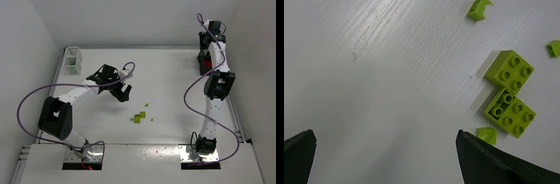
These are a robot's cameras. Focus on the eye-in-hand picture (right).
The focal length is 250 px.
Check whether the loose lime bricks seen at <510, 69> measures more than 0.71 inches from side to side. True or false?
true
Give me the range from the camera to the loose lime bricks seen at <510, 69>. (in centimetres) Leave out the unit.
23.6
